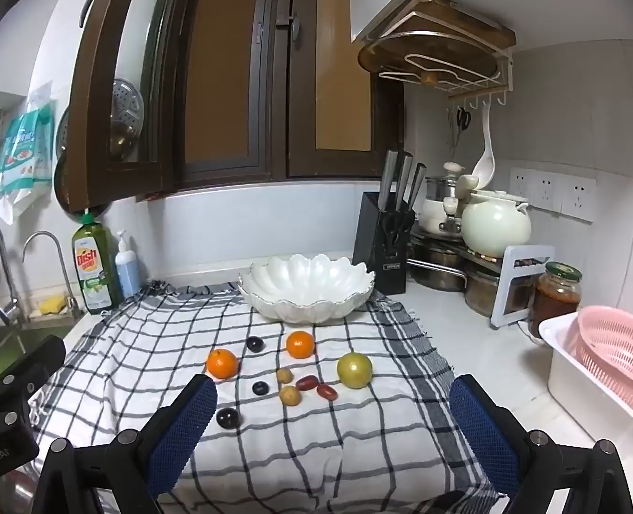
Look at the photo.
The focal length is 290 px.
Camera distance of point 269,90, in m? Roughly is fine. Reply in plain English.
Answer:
Point 269,90 is at a depth of 0.72 m.
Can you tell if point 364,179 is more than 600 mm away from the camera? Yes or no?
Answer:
yes
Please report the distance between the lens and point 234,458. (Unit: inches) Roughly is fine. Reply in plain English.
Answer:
Point 234,458 is at a depth of 9 in.
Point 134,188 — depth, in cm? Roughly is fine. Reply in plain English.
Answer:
Point 134,188 lies at roughly 51 cm from the camera.
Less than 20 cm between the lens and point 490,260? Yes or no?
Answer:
no
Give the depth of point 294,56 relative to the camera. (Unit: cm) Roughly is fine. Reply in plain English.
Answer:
Measured from the camera, point 294,56 is 68 cm away.
